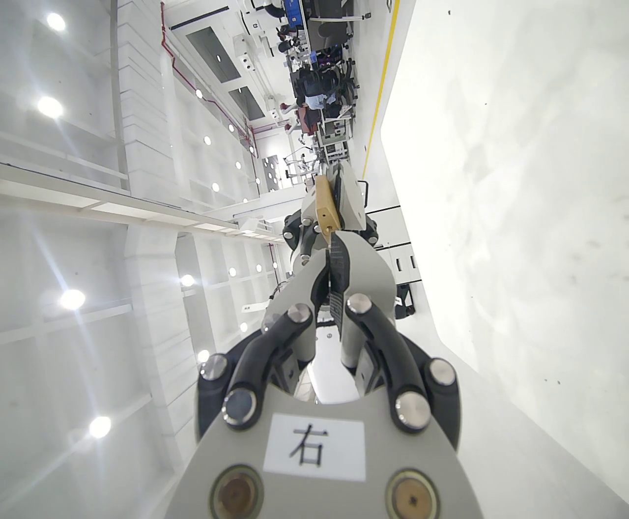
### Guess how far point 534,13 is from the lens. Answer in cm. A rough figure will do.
15

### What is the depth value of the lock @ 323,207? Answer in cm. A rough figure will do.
15

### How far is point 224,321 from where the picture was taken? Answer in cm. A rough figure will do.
415

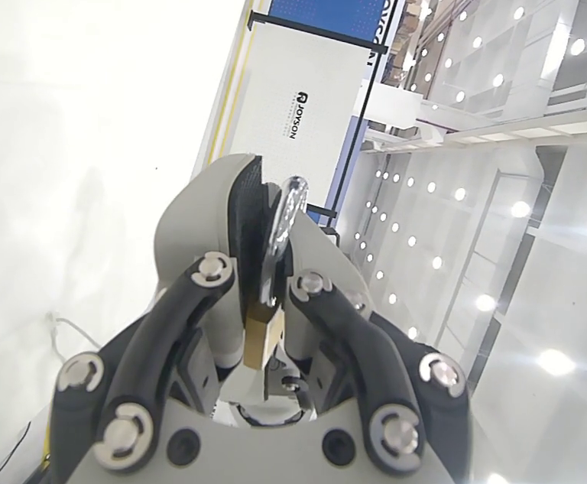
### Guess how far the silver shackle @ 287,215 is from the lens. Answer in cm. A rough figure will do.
11

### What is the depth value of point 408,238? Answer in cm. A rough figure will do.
662

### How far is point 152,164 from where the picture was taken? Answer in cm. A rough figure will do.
44

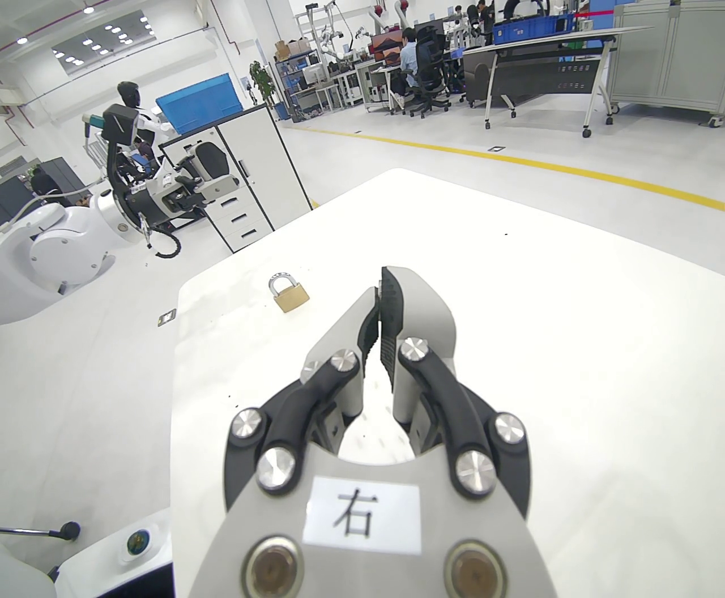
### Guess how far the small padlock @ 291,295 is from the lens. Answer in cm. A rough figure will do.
41

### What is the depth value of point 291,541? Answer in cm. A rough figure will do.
4

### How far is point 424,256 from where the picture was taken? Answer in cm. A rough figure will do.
41

